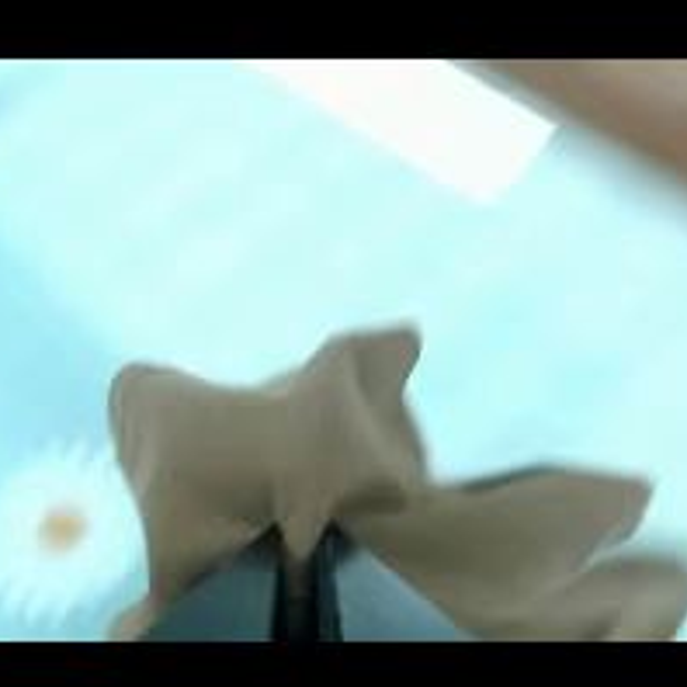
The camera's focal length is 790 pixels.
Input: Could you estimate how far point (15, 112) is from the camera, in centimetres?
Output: The distance between the lens and point (15, 112) is 70.0 centimetres.
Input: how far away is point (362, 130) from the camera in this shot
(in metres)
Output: Relative to the camera, point (362, 130) sits at a depth of 0.638 metres.
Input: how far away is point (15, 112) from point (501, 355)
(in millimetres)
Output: Going straight from point (501, 355) to point (15, 112) covers 474 millimetres.
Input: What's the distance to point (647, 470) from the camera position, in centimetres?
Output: The depth of point (647, 470) is 49.9 centimetres.
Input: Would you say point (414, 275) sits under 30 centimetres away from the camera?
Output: no
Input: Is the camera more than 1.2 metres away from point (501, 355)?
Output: no
